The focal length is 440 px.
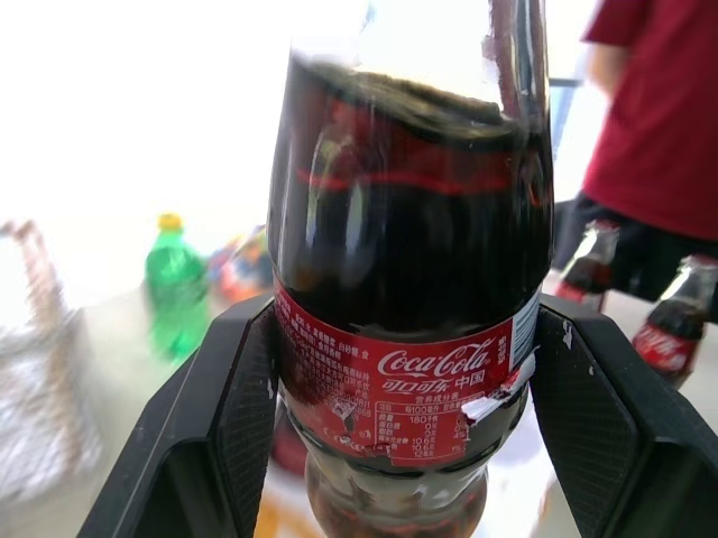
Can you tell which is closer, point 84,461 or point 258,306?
point 258,306

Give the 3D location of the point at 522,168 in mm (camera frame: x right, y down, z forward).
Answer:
(24, -15, 65)

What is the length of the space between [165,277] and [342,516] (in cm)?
38.3

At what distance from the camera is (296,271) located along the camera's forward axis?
0.235 ft

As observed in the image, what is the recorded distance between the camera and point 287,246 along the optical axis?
73mm

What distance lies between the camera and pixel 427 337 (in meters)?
0.066

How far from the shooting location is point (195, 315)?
0.458 metres

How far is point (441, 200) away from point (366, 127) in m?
0.015

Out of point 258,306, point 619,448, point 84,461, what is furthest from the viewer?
point 84,461

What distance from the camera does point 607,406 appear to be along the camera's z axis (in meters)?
0.064

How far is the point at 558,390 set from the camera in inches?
3.08

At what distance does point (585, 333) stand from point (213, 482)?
6.2 cm

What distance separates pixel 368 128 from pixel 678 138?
3.334 feet

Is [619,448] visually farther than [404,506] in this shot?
No

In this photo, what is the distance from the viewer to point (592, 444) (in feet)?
0.220

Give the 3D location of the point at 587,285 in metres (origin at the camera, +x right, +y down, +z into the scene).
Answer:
(0.245, 0.015, 0.471)

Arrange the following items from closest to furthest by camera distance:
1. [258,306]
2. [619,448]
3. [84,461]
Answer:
1. [619,448]
2. [258,306]
3. [84,461]

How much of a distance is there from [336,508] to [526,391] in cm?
4.7

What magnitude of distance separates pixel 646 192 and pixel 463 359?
39.62 inches

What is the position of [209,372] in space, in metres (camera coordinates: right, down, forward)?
(-0.023, 0.015, 0.067)

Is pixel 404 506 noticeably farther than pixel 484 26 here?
Yes

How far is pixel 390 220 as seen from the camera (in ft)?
0.206

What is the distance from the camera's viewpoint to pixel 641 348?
1.353 ft
